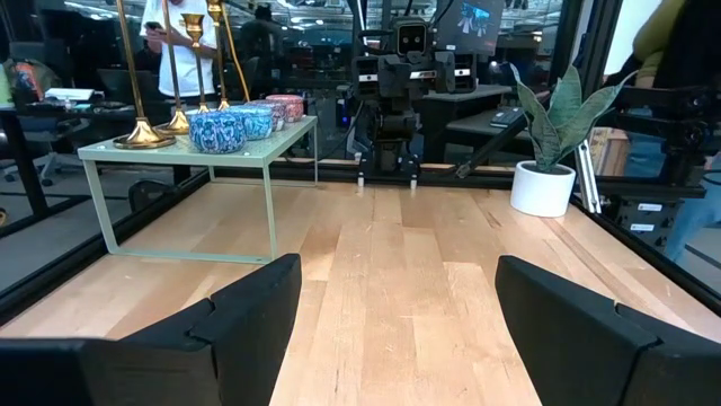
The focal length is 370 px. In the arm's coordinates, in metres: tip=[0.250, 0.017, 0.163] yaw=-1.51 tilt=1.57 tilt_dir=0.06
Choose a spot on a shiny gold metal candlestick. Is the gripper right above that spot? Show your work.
Shiny gold metal candlestick: pixel (143, 139)
Where the gripper would land: below the image
Gap right in the image ~ -0.270 m
Gap up in the image ~ 0.329 m
Image right, in the arm's axes = (cos(yaw), sin(yaw)) = (cos(-1.51), sin(-1.51)) = (0.061, -0.998)
Image up, in the arm's axes = (-sin(yaw), cos(yaw)) = (0.998, 0.061)
Move = gap right * image right + gap up * image up = -0.270 * (0.061, -0.998) + 0.329 * (0.998, 0.061) = (0.312, 0.290) m
New position = tip + move = (0.250, 0.017) + (0.312, 0.290) = (0.562, 0.307) m
Length of the move = sqrt(0.312**2 + 0.290**2) = 0.426 m
Lined up (within 0.02 m)? 0.426 >= 0.02, so no
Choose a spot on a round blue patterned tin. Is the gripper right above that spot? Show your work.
Round blue patterned tin: pixel (216, 125)
Where the gripper would land: below the image
Gap right in the image ~ -0.175 m
Gap up in the image ~ 0.312 m
Image right, in the arm's axes = (cos(yaw), sin(yaw)) = (cos(-1.51), sin(-1.51)) = (0.061, -0.998)
Image up, in the arm's axes = (-sin(yaw), cos(yaw)) = (0.998, 0.061)
Move = gap right * image right + gap up * image up = -0.175 * (0.061, -0.998) + 0.312 * (0.998, 0.061) = (0.301, 0.194) m
New position = tip + move = (0.250, 0.017) + (0.301, 0.194) = (0.551, 0.211) m
Length of the move = sqrt(0.301**2 + 0.194**2) = 0.358 m
Lined up (within 0.02 m)? 0.358 >= 0.02, so no
